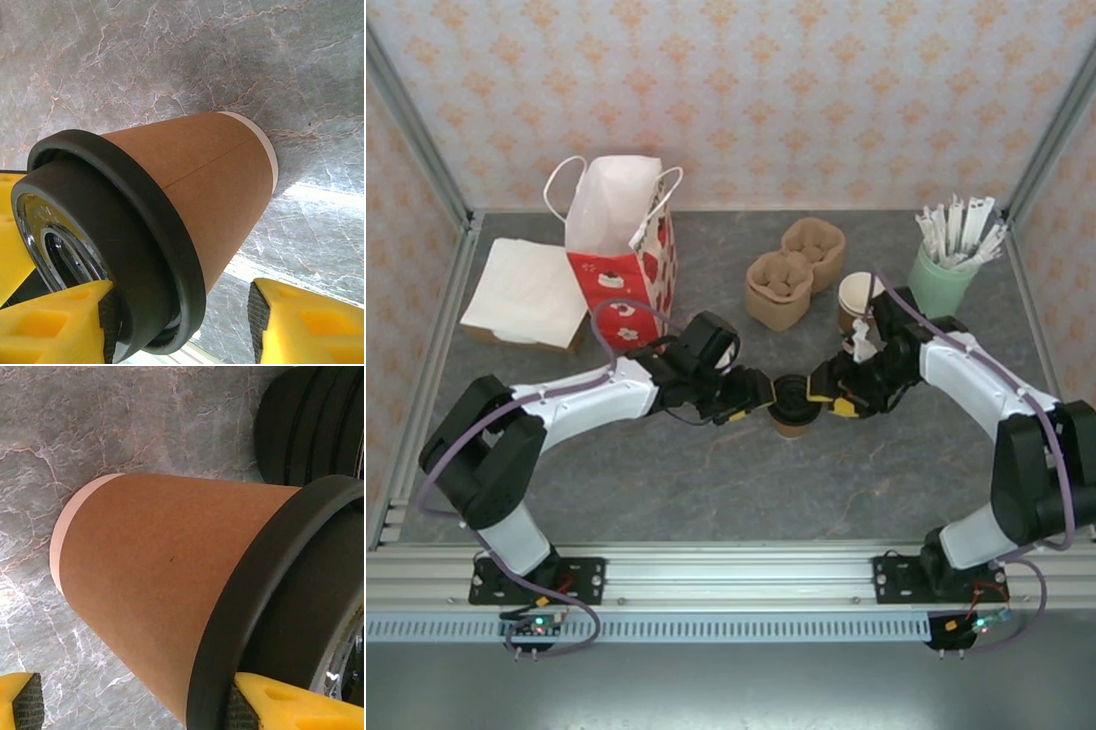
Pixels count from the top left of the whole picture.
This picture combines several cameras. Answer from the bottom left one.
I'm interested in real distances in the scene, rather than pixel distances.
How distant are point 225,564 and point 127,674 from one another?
0.138 m

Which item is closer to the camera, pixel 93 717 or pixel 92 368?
pixel 92 368

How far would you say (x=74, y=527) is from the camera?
0.145 m

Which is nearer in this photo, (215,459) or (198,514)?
(198,514)

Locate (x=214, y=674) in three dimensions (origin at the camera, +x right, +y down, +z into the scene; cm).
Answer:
(0.7, 2.7, 9.0)

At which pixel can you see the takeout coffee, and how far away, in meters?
[161,570], 0.109 meters

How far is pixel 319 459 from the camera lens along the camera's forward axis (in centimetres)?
20.2

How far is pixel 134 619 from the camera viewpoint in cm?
11.4

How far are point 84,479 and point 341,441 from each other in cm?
11.7

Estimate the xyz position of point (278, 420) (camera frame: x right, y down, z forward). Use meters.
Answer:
(0.047, -0.063, 0.212)

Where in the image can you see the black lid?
[288,601]

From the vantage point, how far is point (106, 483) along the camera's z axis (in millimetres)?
154

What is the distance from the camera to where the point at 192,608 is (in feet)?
0.327

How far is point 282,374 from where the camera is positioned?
0.738ft

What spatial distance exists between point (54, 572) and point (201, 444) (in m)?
0.095

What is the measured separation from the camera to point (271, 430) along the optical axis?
0.707 feet

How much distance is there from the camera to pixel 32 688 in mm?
83

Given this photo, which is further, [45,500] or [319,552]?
[45,500]

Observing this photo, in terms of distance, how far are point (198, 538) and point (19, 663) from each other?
10.1 cm
